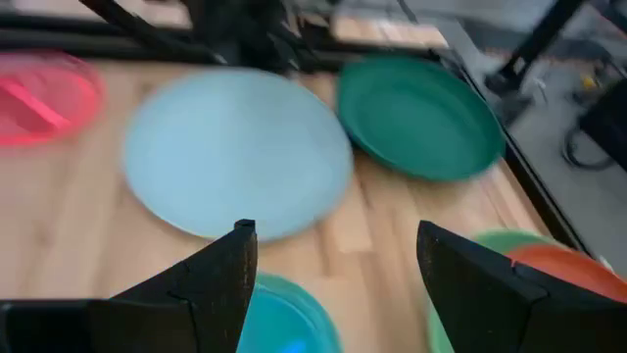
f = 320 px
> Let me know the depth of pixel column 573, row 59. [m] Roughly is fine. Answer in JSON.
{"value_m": 2.59}
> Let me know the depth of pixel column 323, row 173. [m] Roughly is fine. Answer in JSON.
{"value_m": 0.39}
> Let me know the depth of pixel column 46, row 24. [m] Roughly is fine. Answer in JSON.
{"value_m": 0.43}
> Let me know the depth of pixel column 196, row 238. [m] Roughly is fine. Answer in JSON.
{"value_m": 0.32}
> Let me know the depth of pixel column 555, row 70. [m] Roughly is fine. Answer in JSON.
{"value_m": 2.43}
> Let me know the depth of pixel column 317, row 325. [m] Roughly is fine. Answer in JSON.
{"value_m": 0.29}
